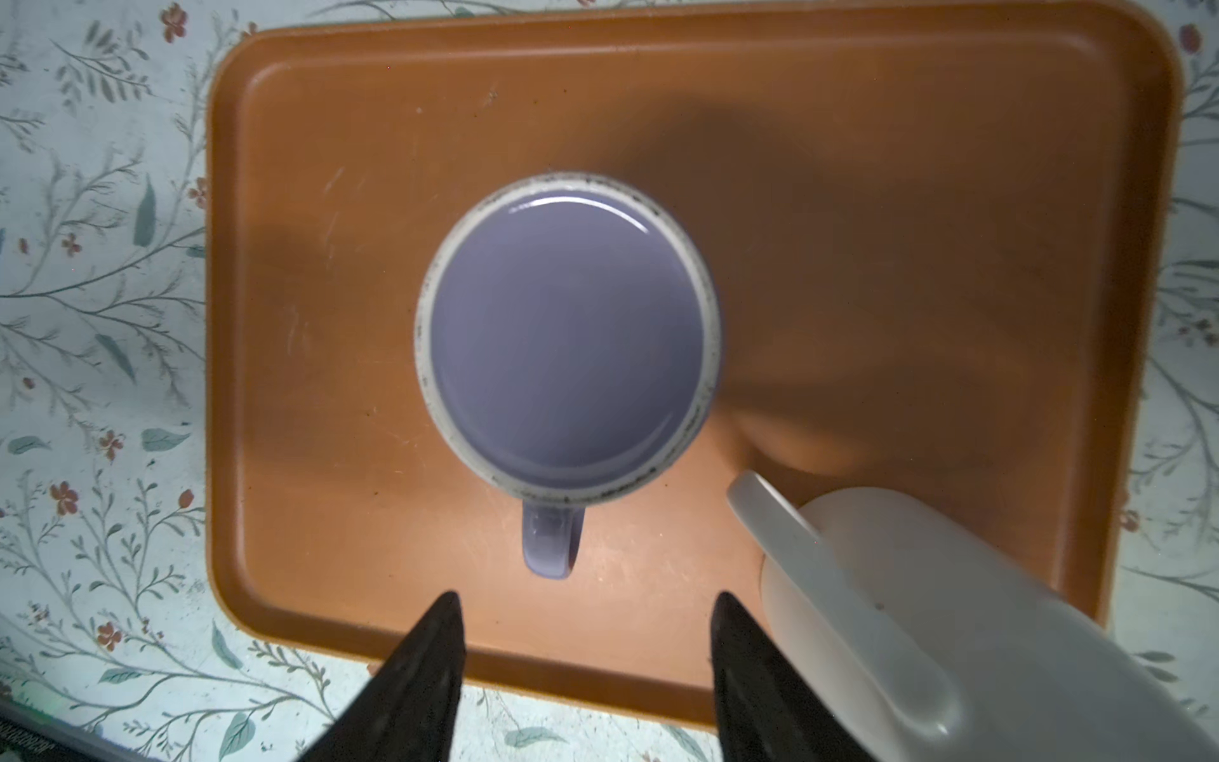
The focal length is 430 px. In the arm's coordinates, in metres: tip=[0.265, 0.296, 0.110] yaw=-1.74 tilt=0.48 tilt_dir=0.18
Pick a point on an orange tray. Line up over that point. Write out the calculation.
Orange tray: at (989, 132)
Going straight down, the gripper lands at: (621, 489)
Error right in the image ≈ 0.138 m
Error up in the image ≈ 0.131 m
Image right, in the arm's axes = (cos(yaw), sin(yaw)) = (cos(-1.74), sin(-1.74)) = (-0.168, -0.986)
Image up, in the arm's axes = (-sin(yaw), cos(yaw)) = (0.986, -0.168)
Move = error right × image right + error up × image up = 0.138 × (-0.168, -0.986) + 0.131 × (0.986, -0.168) = (0.106, -0.158) m
New position = tip + move = (0.265, 0.296) + (0.106, -0.158) = (0.371, 0.138) m
Length of the move = √(0.106² + (-0.158)²) = 0.190 m
Lined up before moving (within 0.02 m)? 0.190 ≥ 0.02, so no
